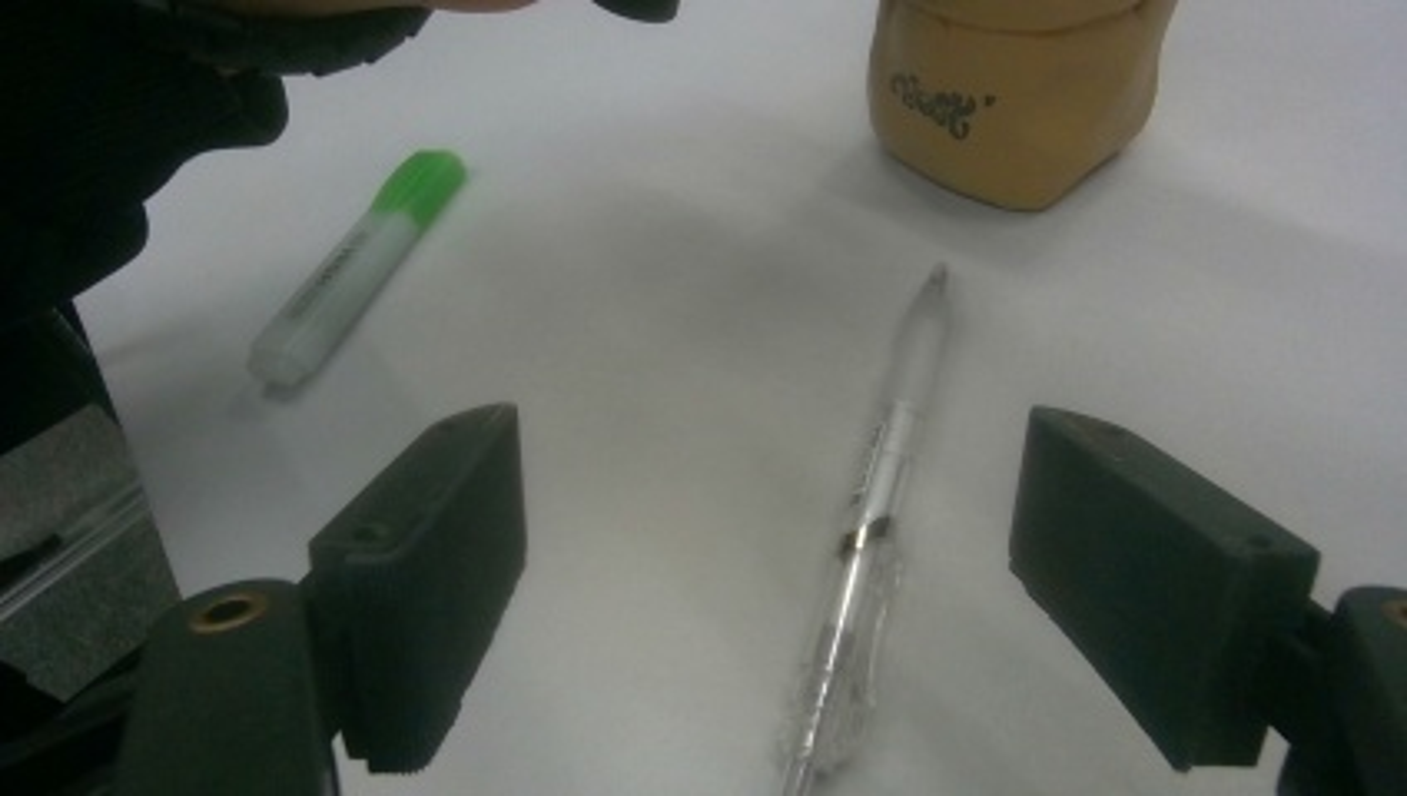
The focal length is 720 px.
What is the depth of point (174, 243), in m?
0.334
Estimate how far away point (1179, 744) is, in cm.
7.2
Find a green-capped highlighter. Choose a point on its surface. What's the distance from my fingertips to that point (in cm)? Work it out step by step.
Where the fingertips would meet: pixel (759, 440), depth ≈ 11.2 cm
Green-capped highlighter: pixel (346, 276), depth ≈ 26.6 cm
Ahead = object depth - fingertip depth = 26.6 - 11.2 = 15.4 cm
Right of the fingertips ≈ -14.0 cm
Down from the fingertips ≈ -5.1 cm
Distance = √(ahead² + right² + down²) = √(15.4² + (-14.0)² + (-5.1)²) = 21.4 cm
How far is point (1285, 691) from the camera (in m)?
0.064
